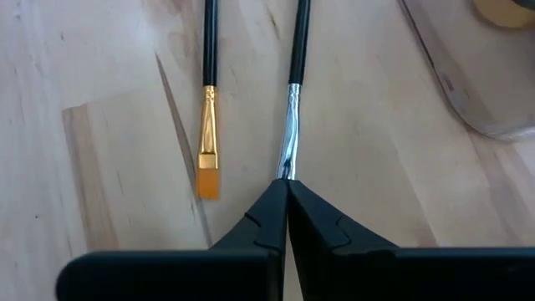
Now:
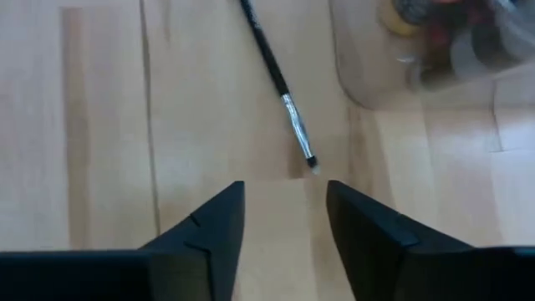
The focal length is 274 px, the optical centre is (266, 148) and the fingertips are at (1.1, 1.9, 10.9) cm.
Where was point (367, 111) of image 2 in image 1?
[503, 145]
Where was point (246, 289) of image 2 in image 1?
out of view
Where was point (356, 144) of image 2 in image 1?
[505, 196]
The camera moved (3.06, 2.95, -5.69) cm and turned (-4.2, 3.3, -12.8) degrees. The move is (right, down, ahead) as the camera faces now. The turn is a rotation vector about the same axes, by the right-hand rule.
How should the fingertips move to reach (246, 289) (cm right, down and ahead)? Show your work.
Match in image 1: out of view, so can't triangulate
Depth ≈ 15.5 cm
Right of the camera = (x − centre x) × depth / focal length = (246 − 266) × 15.5 / 274 = -1.1 cm
Down from the camera = (y − centre y) × depth / focal length = (289 − 148) × 15.5 / 274 = 8.0 cm
From the fingertips = (right, down, depth) − fingertips = (-1.1, 8.0, 15.5) − (1.1, 1.9, 10.9) = (-2.2, 6.1, 4.6) cm
If I closed now, would that point be between the fingertips? no
